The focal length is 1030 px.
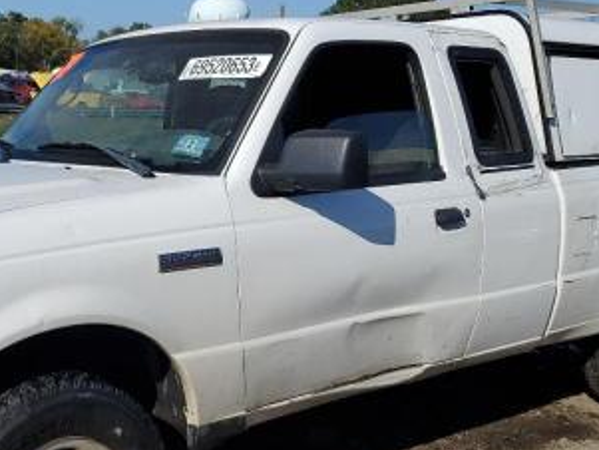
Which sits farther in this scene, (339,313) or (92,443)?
(339,313)

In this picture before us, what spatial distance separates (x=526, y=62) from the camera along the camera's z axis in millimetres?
4928

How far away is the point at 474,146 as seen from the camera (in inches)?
177

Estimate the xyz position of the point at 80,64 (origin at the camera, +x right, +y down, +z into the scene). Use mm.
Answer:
(-975, -716, 4549)

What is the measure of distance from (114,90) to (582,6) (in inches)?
111

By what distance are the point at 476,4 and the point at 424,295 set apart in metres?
1.83

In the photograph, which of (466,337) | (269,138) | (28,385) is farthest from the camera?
(466,337)

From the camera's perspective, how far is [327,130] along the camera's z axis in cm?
352

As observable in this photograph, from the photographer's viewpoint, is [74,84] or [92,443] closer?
[92,443]

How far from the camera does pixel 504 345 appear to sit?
15.5ft

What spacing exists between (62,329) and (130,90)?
56.4 inches

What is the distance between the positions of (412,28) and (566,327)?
167 cm

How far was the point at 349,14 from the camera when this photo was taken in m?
5.39

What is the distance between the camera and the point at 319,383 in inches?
150

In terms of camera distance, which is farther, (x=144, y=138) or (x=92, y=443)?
(x=144, y=138)

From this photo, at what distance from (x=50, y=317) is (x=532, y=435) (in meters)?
3.28

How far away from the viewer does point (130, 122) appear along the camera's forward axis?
4001 millimetres

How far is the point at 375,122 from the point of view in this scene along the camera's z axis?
13.9 ft

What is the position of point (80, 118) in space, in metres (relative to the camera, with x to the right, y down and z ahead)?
(-0.90, -0.44, 4.19)

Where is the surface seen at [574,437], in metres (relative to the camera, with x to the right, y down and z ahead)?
(1.40, 1.09, 5.45)

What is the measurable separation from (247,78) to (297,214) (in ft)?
1.80

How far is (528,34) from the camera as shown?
4935 millimetres

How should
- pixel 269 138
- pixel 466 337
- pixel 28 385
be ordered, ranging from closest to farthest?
pixel 28 385, pixel 269 138, pixel 466 337
